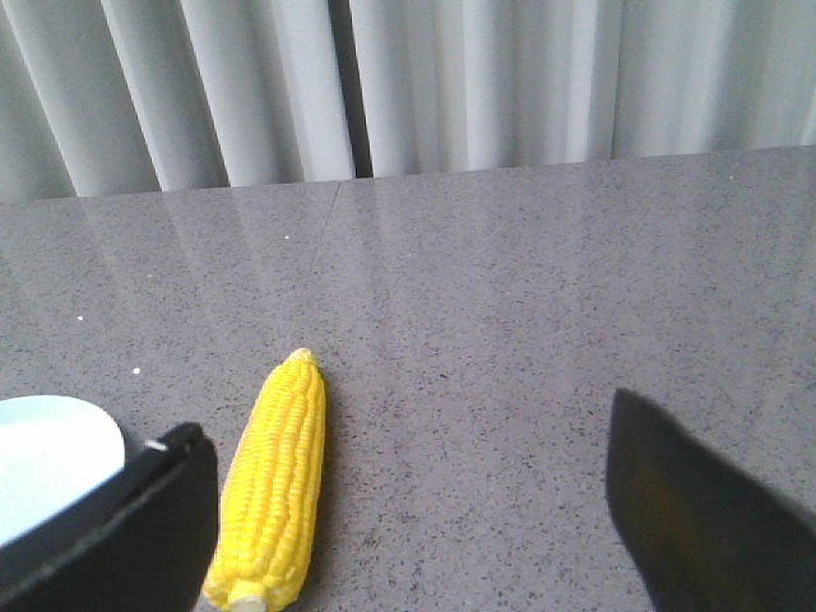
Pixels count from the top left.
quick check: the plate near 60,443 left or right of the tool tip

I'm going with left.

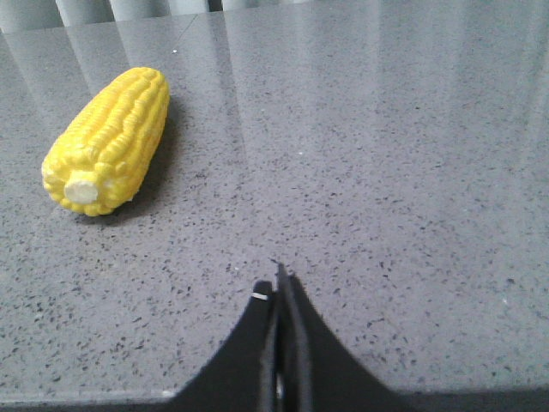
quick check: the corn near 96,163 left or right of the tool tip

I'm going with left.

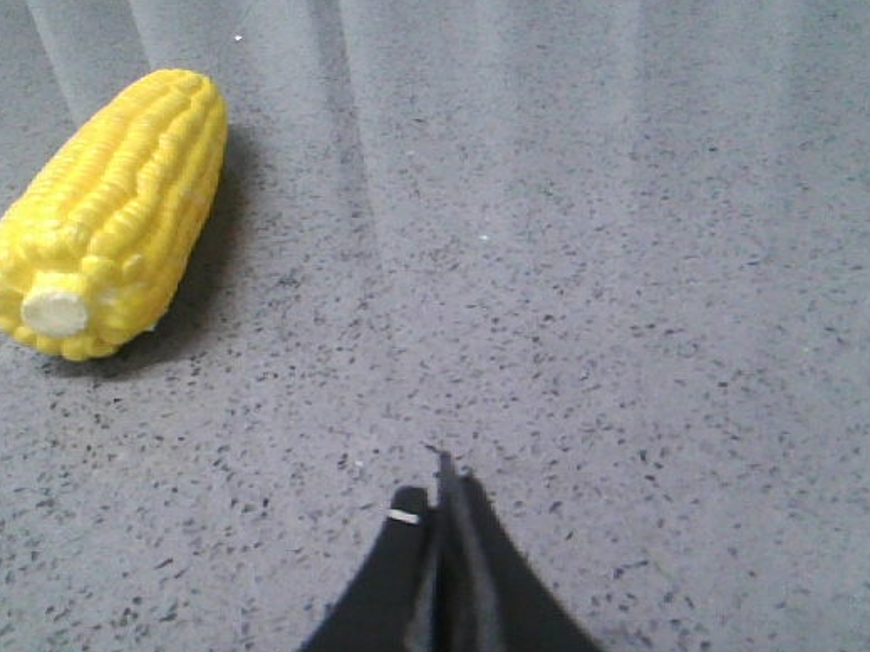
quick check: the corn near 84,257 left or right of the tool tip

I'm going with left.

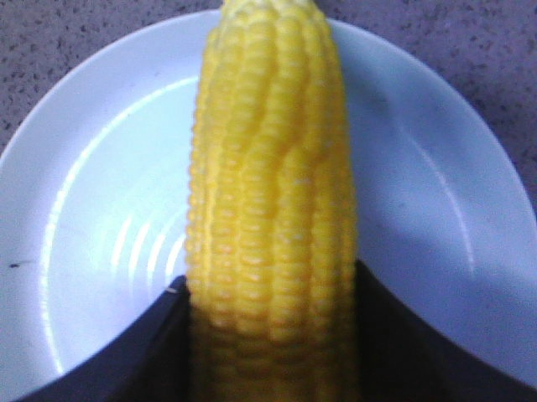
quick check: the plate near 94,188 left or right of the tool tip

I'm going with left.

